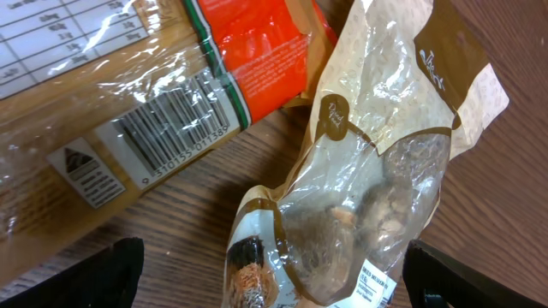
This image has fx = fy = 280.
**Depth-wise, which is further back, pixel column 227, row 76 or pixel column 419, row 139?**
Pixel column 419, row 139

**Depth-wise, which is further back, pixel column 75, row 40 or pixel column 364, row 56?**
Pixel column 364, row 56

**Give the depth of pixel column 366, row 291 relative to the camera.**
0.142 m

**What is the direct line distance between pixel column 364, row 56 and pixel column 366, row 291?**
0.120 m

**What's the depth of pixel column 413, row 200 in this frame?**
0.157 m

**Please compute the straight-line distance between pixel column 227, row 76 and pixel column 371, row 168.**
0.087 m

**Distance of pixel column 419, row 139 relative to pixel column 75, row 40?**
0.163 m

